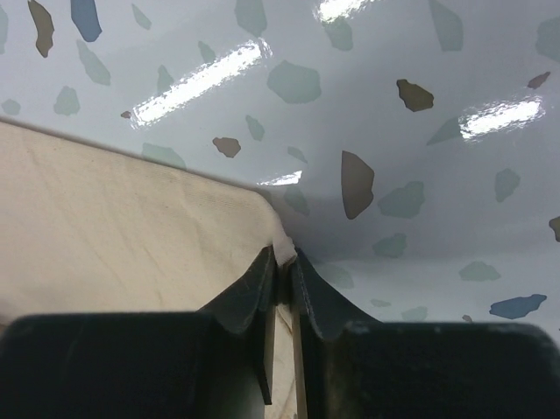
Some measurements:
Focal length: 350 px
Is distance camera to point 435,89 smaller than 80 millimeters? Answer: no
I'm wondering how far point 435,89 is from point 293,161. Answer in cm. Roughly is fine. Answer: The distance separating point 293,161 and point 435,89 is roughly 5 centimeters.
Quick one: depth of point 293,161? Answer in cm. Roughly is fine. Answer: Looking through the camera, point 293,161 is about 13 centimeters away.
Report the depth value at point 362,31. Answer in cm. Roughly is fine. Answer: The z-distance from the camera to point 362,31 is 10 centimeters.
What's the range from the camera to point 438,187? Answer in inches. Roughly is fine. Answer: The depth of point 438,187 is 5 inches.
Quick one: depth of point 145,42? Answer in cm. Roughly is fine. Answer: In camera coordinates, point 145,42 has a depth of 12 centimeters.
